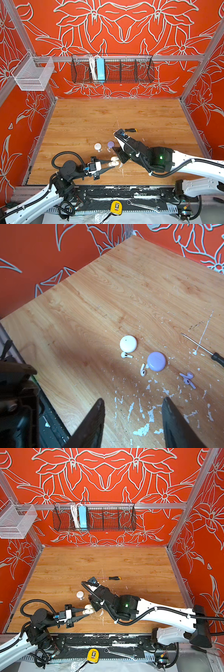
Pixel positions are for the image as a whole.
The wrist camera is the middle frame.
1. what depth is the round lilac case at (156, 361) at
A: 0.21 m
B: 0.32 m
B
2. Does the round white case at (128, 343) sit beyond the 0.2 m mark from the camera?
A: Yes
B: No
A
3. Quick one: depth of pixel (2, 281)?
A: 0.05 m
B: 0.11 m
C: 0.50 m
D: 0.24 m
C
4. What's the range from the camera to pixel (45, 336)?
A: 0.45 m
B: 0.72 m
A
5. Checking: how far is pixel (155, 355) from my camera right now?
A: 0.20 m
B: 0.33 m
B
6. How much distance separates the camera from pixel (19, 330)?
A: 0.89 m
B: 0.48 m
B
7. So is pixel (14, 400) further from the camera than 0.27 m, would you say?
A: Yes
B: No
B
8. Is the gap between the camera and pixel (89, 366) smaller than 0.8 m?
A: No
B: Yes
B
